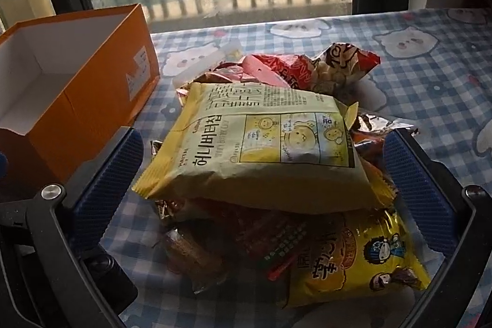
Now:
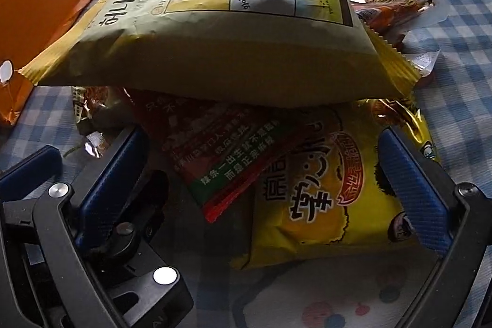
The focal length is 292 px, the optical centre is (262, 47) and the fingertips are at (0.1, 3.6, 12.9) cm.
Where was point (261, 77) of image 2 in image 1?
[300, 200]
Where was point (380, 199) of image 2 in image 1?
[365, 266]
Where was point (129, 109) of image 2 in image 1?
[202, 210]
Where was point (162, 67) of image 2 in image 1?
[240, 196]
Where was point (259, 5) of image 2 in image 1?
[298, 158]
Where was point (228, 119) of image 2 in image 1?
[278, 221]
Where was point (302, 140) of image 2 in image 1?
[322, 233]
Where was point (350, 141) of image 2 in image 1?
[349, 232]
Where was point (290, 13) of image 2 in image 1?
[316, 162]
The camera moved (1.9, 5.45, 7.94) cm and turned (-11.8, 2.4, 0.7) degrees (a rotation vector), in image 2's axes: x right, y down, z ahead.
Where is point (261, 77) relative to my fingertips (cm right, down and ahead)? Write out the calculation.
Match in image 1: (300, 200)
Lens distortion: too large to triangulate
Depth by eye ≈ 11.4 cm
Right of the camera = (x − centre x) × depth ÷ focal length = (261 − 262) × 11.4 ÷ 292 = 0.0 cm
Down from the camera = (y − centre y) × depth ÷ focal length = (77 − 47) × 11.4 ÷ 292 = 1.2 cm
Offset = (right, down, depth) − fingertips = (0.0, 1.2, 11.4) − (0.1, 3.6, 12.9) = (-0.1, -2.4, -1.5) cm
Would closing now pinch that exact spot? no
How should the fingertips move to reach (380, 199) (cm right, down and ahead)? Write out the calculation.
Match in image 1: (365, 266)
Lens distortion: too large to triangulate
Depth by eye ≈ 9.3 cm
Right of the camera ≈ 4.5 cm
Down from the camera ≈ 5.8 cm
Offset = (right, down, depth) − fingertips = (4.5, 5.8, 9.3) − (0.1, 3.6, 12.9) = (4.4, 2.2, -3.6) cm
Would closing now pinch that exact spot? maybe
